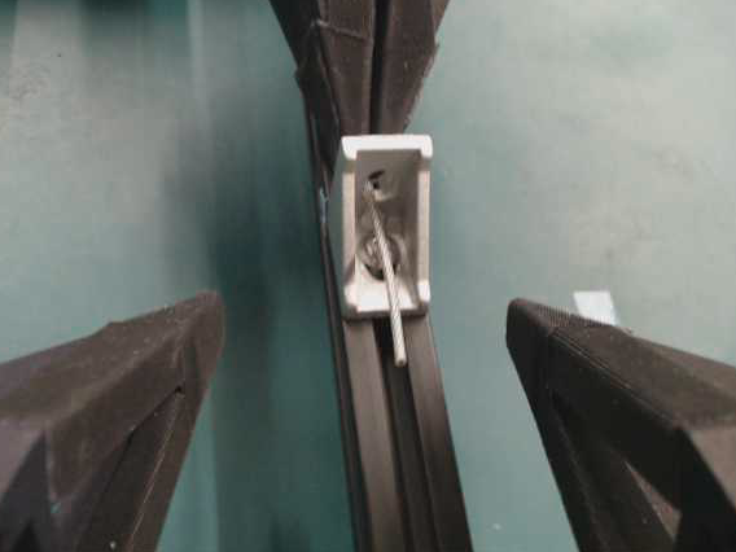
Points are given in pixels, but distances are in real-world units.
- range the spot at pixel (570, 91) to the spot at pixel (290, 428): 0.152 meters
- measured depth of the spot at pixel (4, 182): 0.222 meters
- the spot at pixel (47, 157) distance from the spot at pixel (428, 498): 0.146 meters
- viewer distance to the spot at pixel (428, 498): 0.155 meters
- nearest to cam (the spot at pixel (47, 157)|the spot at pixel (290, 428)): the spot at pixel (290, 428)
